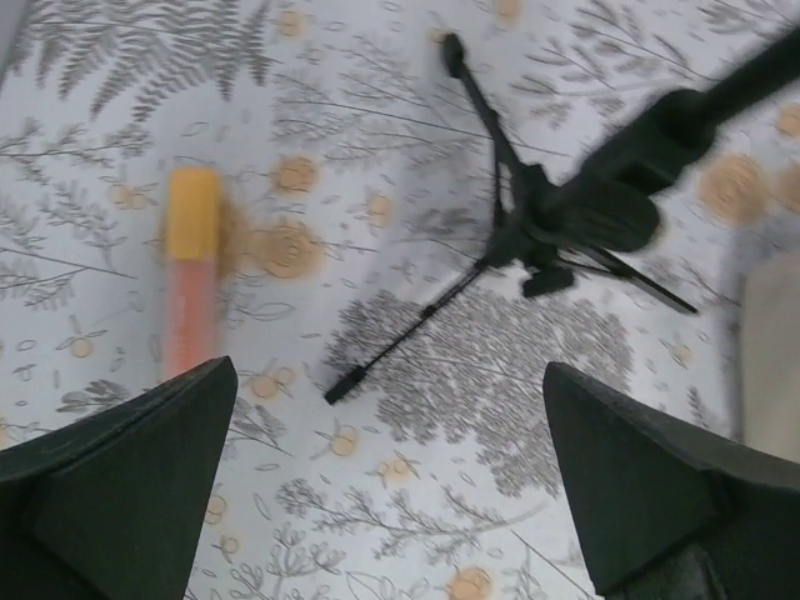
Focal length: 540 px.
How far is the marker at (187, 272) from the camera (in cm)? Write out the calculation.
Physical size ~ 2.4 cm
Endpoints: (167, 272), (218, 274)
Size in the image = sqrt((218 - 167)**2 + (274 - 272)**2) = 51 px
Depth = focal length * physical size / size in the image = 540 * 2.4 / 51 = 25.4 cm
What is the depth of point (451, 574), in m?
0.259
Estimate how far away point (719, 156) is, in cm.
28.9
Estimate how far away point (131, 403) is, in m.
0.109
